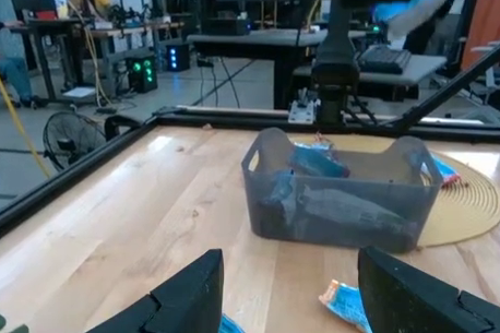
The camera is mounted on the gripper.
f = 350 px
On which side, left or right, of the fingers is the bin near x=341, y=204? Right.
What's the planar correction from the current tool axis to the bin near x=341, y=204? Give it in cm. 7.4 cm to the right and 7.1 cm down.
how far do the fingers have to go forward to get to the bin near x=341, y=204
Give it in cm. 22.8 cm.
